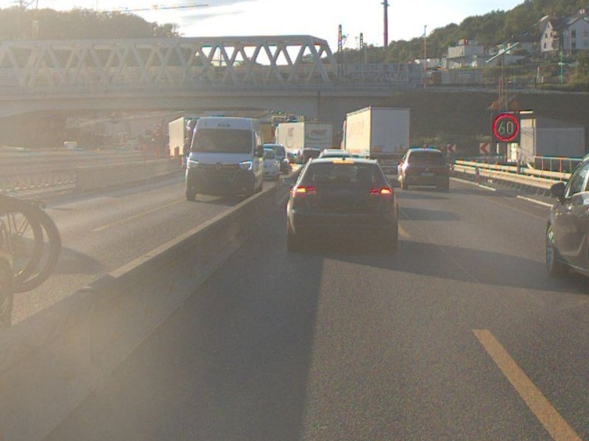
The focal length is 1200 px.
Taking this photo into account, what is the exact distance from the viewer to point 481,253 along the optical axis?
1865 cm

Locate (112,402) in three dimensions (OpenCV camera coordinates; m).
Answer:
(-1.12, 1.07, 7.58)

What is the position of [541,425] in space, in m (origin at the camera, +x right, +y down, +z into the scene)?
(1.40, 1.11, 6.82)

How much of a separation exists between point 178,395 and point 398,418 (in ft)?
4.89

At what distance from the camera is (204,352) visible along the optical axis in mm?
9361

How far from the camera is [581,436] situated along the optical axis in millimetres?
6560

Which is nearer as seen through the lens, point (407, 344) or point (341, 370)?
point (341, 370)

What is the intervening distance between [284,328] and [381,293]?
276 centimetres

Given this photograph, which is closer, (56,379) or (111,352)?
(56,379)

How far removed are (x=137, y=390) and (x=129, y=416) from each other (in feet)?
2.50

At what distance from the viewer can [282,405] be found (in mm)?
7363

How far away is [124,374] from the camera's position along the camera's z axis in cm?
834

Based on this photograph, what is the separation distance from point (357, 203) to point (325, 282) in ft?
11.3

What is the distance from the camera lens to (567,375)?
8.40 metres

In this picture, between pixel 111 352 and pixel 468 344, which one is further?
pixel 468 344

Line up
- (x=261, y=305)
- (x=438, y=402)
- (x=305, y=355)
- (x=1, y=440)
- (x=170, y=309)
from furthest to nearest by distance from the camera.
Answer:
1. (x=261, y=305)
2. (x=170, y=309)
3. (x=305, y=355)
4. (x=438, y=402)
5. (x=1, y=440)

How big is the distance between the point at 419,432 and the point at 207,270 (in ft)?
25.3

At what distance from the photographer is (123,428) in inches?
264

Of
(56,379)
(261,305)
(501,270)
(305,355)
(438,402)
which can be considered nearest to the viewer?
(56,379)

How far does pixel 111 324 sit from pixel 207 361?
0.85 meters

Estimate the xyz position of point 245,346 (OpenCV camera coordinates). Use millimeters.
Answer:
(-383, 948, 9615)

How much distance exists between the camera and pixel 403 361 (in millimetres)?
8911

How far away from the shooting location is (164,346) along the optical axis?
9.55m
